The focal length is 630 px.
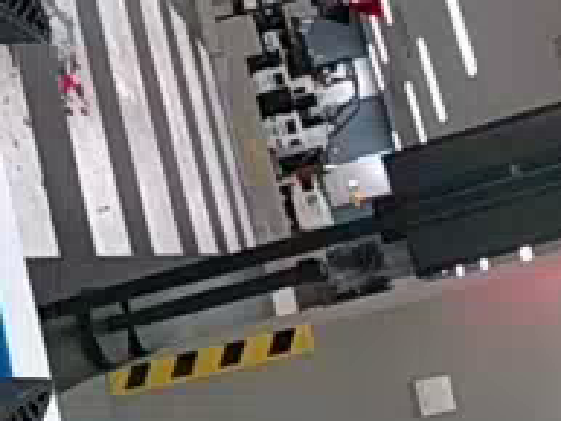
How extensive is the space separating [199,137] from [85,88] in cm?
228.6

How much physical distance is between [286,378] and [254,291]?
13.52 inches

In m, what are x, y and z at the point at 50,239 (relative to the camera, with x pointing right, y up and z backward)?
(-0.822, -0.104, -2.251)

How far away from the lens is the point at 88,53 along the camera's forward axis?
3113mm

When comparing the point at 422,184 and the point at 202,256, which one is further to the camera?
the point at 202,256

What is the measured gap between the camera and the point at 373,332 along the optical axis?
7.500ft

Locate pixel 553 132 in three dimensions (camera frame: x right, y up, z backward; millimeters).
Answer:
(697, 201, -1610)

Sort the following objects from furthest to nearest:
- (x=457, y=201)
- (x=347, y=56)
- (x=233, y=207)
(x=347, y=56) → (x=233, y=207) → (x=457, y=201)

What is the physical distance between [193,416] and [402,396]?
30.54 inches

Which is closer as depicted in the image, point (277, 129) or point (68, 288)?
point (68, 288)

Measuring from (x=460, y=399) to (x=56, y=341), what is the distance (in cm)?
141.0

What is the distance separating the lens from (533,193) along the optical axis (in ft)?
5.121

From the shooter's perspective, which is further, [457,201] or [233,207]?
[233,207]

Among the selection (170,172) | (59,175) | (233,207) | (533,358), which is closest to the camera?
(533,358)

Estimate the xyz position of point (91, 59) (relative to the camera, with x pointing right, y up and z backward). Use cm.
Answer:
(-94.8, 76.0, -315.1)

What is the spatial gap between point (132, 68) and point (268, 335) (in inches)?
84.76

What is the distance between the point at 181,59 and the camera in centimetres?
532.5

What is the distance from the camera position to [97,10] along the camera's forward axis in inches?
134.57

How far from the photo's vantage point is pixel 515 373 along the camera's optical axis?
2.209m

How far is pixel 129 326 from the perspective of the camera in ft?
8.091

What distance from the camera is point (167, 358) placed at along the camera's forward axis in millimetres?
2413

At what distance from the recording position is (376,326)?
2.285m

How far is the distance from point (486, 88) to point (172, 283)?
5.341 meters
